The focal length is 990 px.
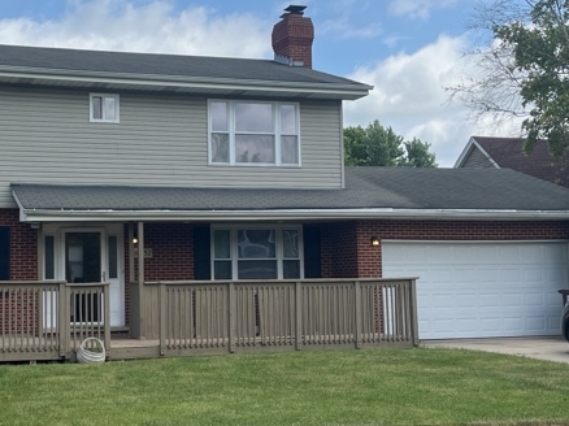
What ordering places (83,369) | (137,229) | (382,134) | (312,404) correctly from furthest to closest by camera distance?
1. (382,134)
2. (137,229)
3. (83,369)
4. (312,404)

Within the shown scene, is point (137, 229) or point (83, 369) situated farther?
point (137, 229)

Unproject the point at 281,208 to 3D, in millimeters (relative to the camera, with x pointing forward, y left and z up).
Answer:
(18570, 81, 84)

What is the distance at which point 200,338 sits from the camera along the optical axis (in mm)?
16349

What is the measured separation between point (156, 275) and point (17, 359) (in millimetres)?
4429

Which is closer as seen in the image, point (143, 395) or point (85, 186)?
point (143, 395)

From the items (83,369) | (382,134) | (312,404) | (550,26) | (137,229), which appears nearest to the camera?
(312,404)

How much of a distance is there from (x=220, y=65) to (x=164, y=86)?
10.9 ft

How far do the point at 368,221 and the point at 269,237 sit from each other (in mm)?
1990

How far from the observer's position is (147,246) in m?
19.0

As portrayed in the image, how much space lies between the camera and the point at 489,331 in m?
21.0

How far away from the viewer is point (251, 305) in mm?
16733

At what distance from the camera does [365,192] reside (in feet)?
69.4

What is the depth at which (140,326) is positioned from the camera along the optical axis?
16.2 m

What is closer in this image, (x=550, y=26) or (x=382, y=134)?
(x=550, y=26)

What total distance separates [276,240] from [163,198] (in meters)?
2.86

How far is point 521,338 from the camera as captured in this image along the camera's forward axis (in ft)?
69.1

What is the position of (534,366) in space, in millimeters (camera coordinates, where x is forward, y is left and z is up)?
(14631, -3515, -2191)

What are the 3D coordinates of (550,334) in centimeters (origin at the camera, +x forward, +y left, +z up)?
(2165, -552, -255)

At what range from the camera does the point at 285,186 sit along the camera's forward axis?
20.7m

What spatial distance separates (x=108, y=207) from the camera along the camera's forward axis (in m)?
17.3

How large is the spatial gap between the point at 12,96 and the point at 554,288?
1199cm

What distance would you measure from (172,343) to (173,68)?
7230 millimetres
